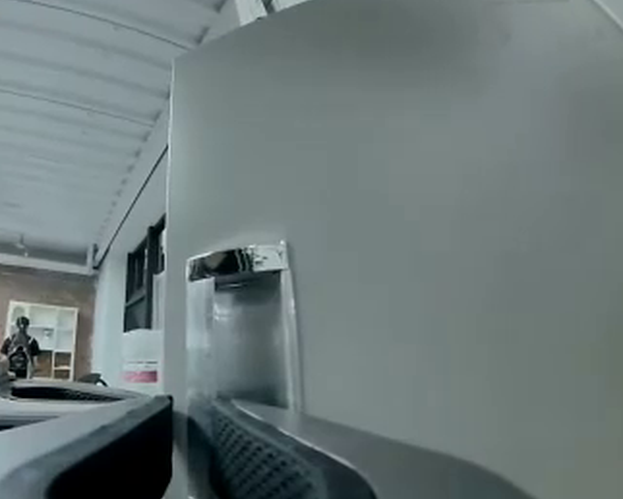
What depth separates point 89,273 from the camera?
3350 mm

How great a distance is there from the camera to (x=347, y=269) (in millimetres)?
109

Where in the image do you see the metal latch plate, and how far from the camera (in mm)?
[238,316], 108 mm

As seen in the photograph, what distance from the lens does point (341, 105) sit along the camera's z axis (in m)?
0.122

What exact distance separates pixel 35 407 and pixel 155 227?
9.922ft

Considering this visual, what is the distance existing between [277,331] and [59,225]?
12.936 ft

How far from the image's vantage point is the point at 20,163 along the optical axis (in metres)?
1.652

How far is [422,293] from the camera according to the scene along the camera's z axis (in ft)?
0.338

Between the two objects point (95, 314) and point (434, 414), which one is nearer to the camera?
point (434, 414)

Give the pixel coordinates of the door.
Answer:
(474, 240)

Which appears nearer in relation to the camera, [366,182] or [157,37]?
[366,182]

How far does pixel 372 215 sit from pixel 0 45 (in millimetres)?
2193

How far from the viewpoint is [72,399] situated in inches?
4.38

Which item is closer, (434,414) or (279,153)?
(434,414)

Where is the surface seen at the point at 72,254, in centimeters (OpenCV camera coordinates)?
(-332.5, 5.8, 321.1)

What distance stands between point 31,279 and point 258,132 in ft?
15.423

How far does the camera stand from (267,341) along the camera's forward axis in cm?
10.5

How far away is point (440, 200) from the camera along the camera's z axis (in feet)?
0.358

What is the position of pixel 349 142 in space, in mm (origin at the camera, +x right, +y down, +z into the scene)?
(16, -42, 118)
